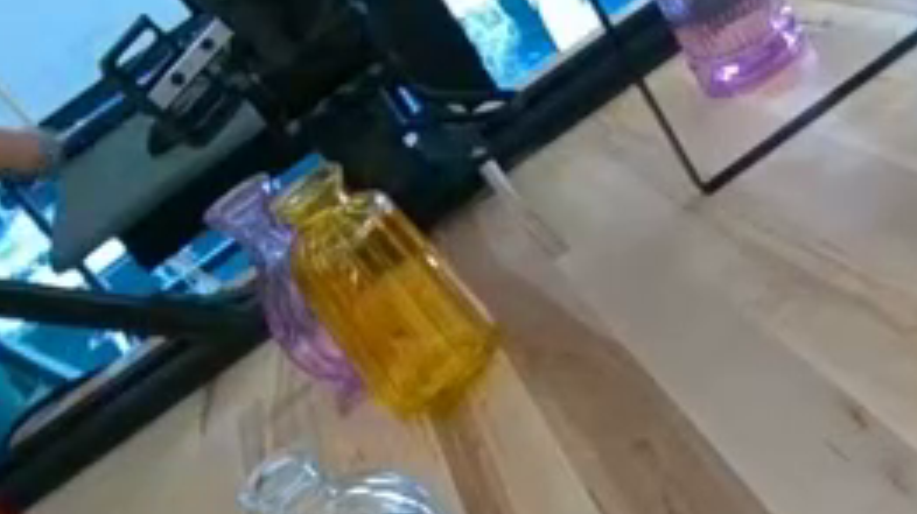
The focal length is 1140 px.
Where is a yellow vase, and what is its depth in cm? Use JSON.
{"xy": [400, 312], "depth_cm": 50.5}
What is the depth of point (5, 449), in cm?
78.6
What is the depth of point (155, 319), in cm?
70.5
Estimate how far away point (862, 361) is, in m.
0.378
